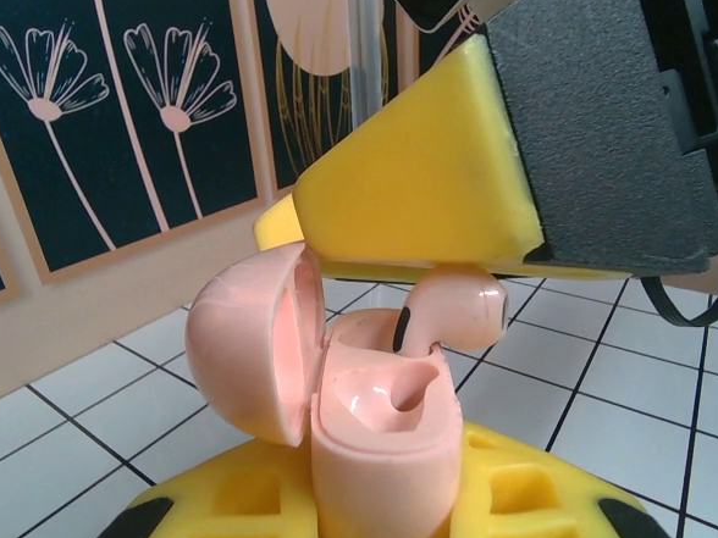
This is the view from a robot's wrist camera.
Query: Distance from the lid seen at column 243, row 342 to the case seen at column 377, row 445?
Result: About 24 mm.
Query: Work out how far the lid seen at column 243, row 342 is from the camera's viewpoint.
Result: About 70 mm.
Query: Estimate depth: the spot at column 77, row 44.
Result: About 507 mm.
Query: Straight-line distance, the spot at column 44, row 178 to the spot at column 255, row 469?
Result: About 547 mm.
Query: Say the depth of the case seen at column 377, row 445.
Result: About 63 mm.
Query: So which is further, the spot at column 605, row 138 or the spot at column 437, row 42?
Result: The spot at column 437, row 42.
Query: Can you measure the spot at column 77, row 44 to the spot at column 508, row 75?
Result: About 578 mm.
